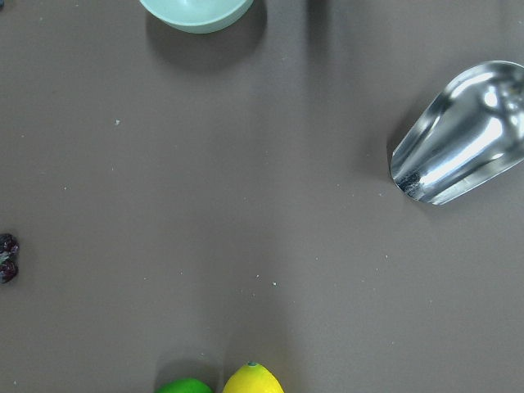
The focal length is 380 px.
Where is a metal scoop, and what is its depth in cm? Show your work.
Location: (467, 139)
Opposite edges: (441, 92), (489, 178)
Size in pixels = sqrt((489 - 441)^2 + (178 - 92)^2) = 98 px
Real size ≈ 9.4 cm
Distance from the camera = focal length * real size / size in pixels = 380 * 9.4 / 98 = 36.4 cm
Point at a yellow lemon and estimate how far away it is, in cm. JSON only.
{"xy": [254, 378], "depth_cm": 36.0}
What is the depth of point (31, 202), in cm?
43.1
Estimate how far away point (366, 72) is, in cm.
40.2
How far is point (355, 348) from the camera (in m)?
0.390
